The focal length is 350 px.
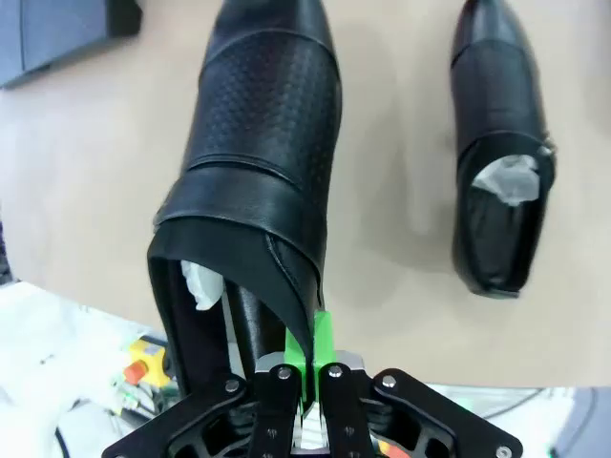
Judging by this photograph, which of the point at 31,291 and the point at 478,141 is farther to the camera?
the point at 31,291

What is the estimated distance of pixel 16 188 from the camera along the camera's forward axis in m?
0.510

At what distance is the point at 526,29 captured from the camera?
0.809 ft

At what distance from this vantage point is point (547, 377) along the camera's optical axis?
0.997 ft

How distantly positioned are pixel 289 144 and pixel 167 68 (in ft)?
1.116

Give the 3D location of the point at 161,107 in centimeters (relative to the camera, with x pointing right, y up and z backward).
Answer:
(-17.5, 15.7, -37.6)

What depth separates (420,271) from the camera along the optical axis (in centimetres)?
32.8

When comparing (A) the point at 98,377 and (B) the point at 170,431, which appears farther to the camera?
(A) the point at 98,377

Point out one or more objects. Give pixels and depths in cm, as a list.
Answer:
- shoe (268,143): 11.6 cm

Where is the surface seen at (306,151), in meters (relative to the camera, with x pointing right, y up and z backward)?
(0.000, 0.031, -0.123)

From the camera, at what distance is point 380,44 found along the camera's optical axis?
0.968 ft

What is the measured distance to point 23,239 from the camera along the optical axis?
1.740 feet

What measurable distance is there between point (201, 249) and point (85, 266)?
0.495 m

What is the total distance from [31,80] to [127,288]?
447mm

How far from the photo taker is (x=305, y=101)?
4.97 inches

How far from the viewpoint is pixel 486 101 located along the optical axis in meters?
0.231

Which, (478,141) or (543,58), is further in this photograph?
(543,58)

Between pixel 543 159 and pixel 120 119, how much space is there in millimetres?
469
